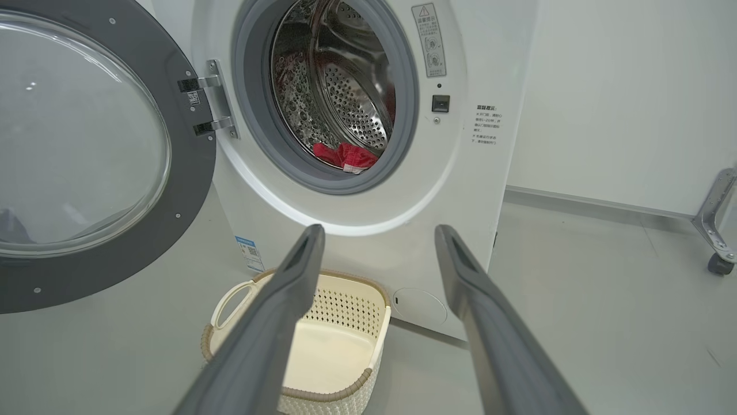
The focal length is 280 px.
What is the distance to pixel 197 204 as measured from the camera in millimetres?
484

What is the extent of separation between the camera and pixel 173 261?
806 millimetres

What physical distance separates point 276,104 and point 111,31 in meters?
0.25

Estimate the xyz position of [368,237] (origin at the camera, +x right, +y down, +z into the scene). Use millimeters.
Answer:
(-1, 55, 487)

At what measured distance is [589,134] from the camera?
76.5 centimetres

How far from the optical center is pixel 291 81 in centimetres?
68.7

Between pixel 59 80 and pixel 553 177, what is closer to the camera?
pixel 59 80

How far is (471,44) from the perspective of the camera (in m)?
0.29

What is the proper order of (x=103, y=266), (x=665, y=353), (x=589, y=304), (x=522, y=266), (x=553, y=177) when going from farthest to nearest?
(x=553, y=177) → (x=522, y=266) → (x=589, y=304) → (x=665, y=353) → (x=103, y=266)

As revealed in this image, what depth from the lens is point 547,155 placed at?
84.2cm

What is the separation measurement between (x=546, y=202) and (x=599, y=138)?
0.27 m

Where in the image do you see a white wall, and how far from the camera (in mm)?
(622,86), 679 mm

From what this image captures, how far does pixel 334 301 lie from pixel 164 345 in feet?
1.23

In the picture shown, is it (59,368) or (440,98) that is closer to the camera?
(440,98)

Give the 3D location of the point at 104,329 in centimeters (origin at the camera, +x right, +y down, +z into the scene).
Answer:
(-60.3, 28.3, 61.6)

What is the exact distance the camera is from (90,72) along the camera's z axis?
32.3cm

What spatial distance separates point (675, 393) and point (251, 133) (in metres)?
0.86

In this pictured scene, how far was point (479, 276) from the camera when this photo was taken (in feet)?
0.26
